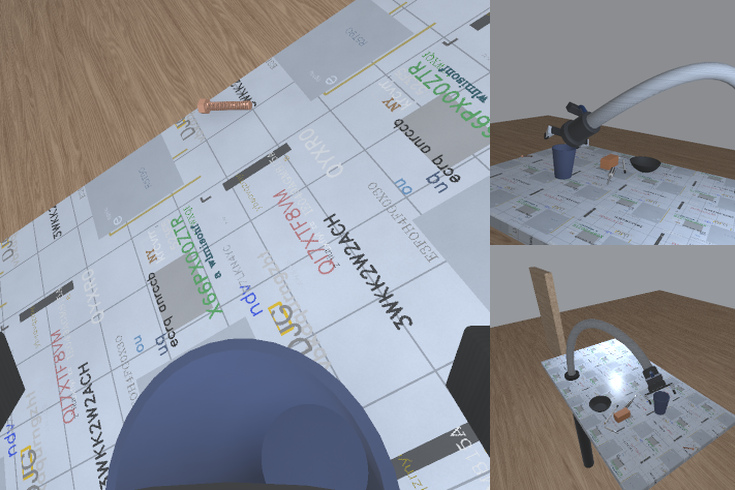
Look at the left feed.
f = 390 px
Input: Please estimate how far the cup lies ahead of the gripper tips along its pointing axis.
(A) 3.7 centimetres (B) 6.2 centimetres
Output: (A) 3.7 centimetres
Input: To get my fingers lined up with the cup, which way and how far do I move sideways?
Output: right by 0.6 centimetres
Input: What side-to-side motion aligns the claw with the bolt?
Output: left by 0.7 centimetres
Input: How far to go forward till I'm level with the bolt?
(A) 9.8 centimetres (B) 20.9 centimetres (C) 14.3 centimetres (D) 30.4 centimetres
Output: (B) 20.9 centimetres
